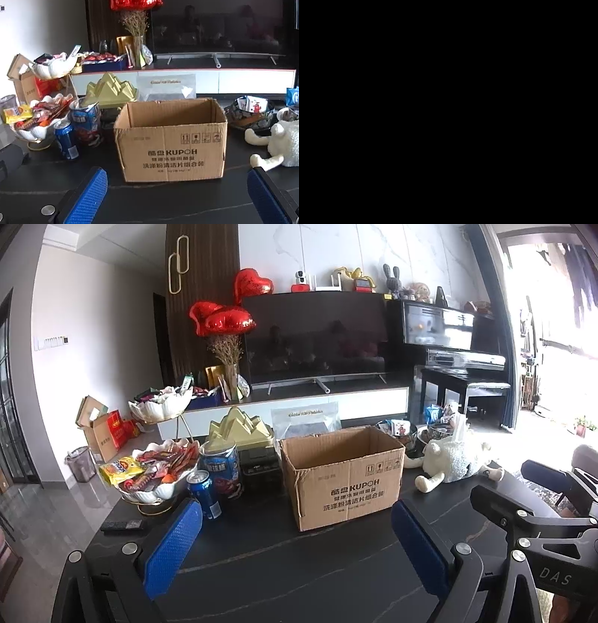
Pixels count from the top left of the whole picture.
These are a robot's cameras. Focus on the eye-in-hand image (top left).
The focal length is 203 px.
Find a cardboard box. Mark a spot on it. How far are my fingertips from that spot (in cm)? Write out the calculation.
Where the fingertips would meet: pixel (179, 166), depth ≈ 12.9 cm
Cardboard box: pixel (171, 140), depth ≈ 39.8 cm
Forward = object depth - fingertip depth = 39.8 - 12.9 = 26.9 cm
Right of the fingertips ≈ -1.3 cm
Down from the fingertips ≈ 2.0 cm
Straight-line distance = √(forward² + right² + down²) = √(26.9² + (-1.3)² + 2.0²) = 27.0 cm
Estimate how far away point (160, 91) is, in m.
0.666
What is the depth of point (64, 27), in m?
2.760
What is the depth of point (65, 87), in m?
2.585
